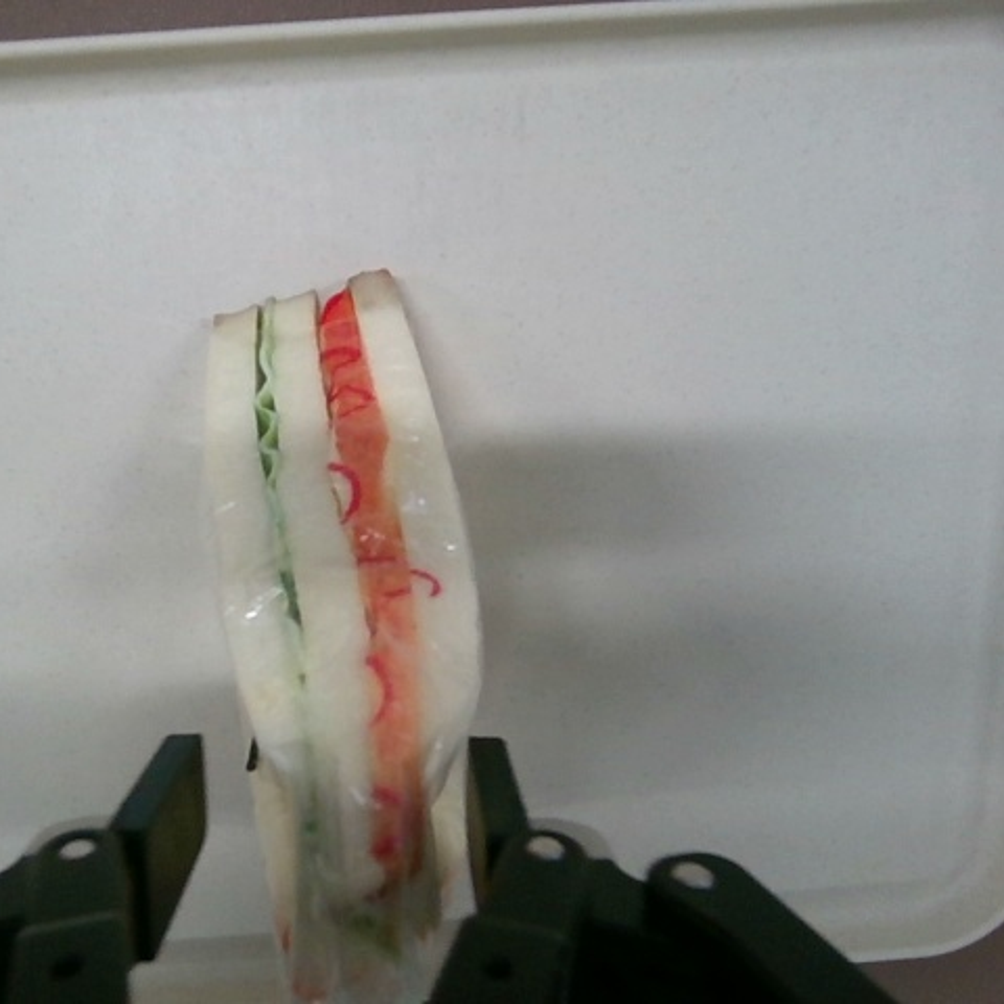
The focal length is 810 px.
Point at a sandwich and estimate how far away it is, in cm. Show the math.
Position in the image: (344, 586)
Edge pixels: (233, 661), (479, 623)
Apparent size = √((479 − 233)² + (661 − 623)²) = 249 px
Actual size ≈ 4.5 cm
Distance from the camera = focal length × actual size / apparent size = 810 × 4.5 / 249 = 14.6 cm
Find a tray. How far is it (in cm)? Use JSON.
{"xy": [770, 316], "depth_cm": 21.0}
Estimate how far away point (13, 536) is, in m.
0.216
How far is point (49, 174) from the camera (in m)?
0.196
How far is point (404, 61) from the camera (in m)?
0.193
